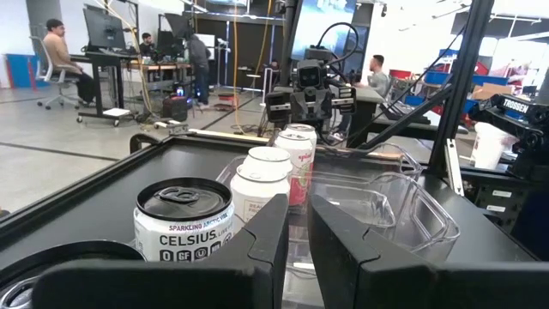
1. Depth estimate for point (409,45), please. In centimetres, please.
Roughly 354.0 centimetres.
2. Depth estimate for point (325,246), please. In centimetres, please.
Roughly 8.5 centimetres.
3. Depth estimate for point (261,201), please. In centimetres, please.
Roughly 28.6 centimetres.
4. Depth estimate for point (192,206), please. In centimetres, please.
Roughly 15.9 centimetres.
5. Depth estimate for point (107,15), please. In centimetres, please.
Roughly 353.5 centimetres.
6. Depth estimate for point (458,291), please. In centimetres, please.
Roughly 3.5 centimetres.
